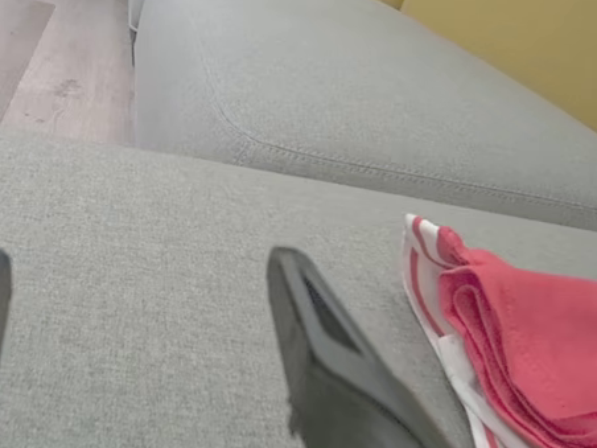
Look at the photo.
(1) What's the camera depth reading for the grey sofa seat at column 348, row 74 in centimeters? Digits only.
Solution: 76.4
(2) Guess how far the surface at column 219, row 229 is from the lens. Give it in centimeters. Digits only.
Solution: 32.8
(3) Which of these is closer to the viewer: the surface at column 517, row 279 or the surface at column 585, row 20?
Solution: surface at column 517, row 279
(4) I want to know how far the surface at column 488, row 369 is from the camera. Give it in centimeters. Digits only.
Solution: 24.8
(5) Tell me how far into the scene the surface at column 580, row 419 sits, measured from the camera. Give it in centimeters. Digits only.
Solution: 22.3
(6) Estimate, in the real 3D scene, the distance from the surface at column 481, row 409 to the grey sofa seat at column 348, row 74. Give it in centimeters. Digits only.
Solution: 56.6
